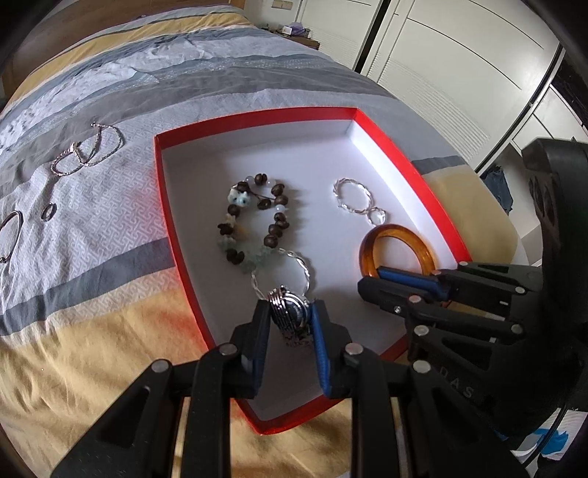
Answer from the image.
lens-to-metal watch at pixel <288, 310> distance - 11.8 centimetres
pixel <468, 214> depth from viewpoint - 23.0 centimetres
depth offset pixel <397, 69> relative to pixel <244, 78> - 55.4 centimetres
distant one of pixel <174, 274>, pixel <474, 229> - pixel <474, 229>
